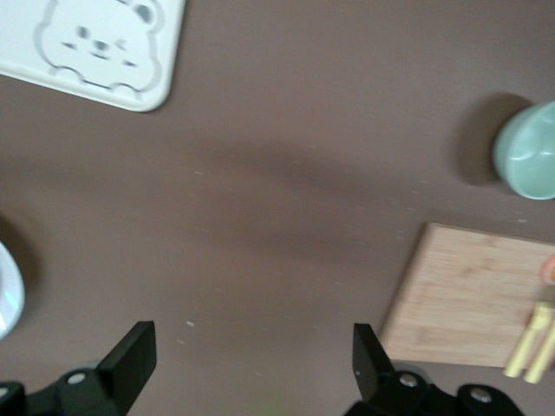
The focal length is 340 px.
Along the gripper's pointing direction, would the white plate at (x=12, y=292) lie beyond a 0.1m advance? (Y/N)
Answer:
Y
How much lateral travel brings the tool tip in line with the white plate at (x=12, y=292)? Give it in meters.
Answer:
Left: 0.307m
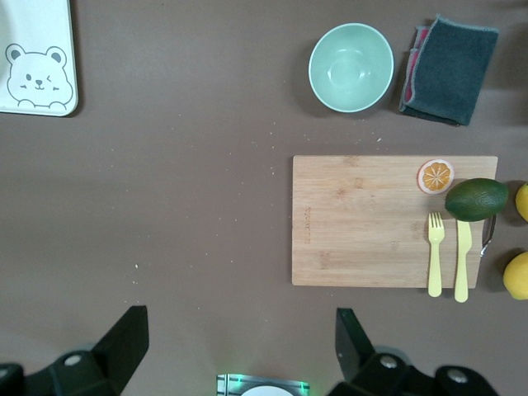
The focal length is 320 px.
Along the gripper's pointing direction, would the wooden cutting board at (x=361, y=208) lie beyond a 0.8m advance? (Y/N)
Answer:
N
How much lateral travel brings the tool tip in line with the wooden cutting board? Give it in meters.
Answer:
Right: 0.177m
